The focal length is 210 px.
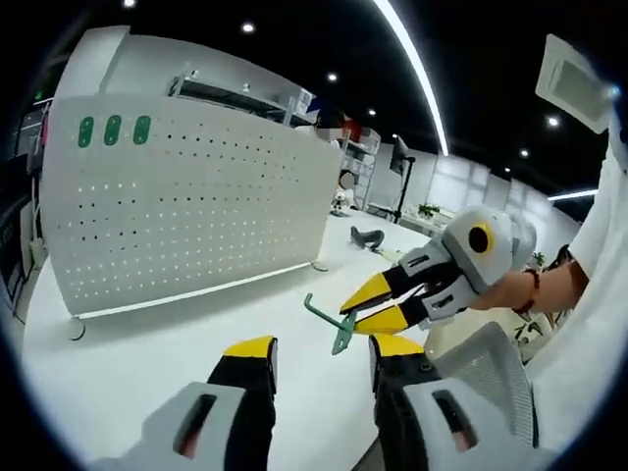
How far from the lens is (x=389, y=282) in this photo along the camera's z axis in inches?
6.78

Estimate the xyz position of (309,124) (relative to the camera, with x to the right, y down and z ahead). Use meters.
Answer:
(-0.155, -1.804, 2.866)

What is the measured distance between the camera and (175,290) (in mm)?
333

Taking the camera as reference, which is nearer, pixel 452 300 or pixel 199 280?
pixel 452 300

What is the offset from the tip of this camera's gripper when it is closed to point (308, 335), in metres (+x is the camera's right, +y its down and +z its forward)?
(-0.018, 0.130, 0.242)

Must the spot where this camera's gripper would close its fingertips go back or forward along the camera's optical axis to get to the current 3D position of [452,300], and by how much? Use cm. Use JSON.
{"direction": "forward", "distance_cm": 3.0}

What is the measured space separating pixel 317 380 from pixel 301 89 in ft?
10.555

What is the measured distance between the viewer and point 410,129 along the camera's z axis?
4299mm

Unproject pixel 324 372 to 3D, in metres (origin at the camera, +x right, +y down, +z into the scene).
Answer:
(0.008, 0.214, 0.288)

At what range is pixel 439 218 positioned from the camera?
11.789 feet

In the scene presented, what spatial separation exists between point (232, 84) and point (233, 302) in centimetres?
302.0

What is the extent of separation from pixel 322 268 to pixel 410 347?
58.1 cm

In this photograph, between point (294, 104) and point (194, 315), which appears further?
point (294, 104)

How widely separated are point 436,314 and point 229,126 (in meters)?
0.401

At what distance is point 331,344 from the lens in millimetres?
354

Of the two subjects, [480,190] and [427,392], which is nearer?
[427,392]

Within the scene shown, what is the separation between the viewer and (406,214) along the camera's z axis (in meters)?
3.430

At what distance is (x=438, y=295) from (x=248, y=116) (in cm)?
40.2

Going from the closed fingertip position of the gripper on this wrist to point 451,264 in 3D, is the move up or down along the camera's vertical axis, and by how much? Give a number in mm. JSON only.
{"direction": "up", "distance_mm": 26}

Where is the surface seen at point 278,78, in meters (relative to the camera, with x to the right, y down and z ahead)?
(-0.664, -2.603, 2.531)

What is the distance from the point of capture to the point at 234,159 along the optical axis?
0.340 metres

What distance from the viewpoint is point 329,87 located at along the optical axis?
126.63 inches

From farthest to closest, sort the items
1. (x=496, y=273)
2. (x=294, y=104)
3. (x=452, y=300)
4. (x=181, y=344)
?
(x=294, y=104), (x=181, y=344), (x=452, y=300), (x=496, y=273)

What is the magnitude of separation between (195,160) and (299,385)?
392 mm

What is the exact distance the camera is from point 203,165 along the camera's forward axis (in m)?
0.299

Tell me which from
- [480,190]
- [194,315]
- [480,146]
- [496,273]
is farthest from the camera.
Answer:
[480,190]

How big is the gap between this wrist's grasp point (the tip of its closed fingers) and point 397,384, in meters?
0.071
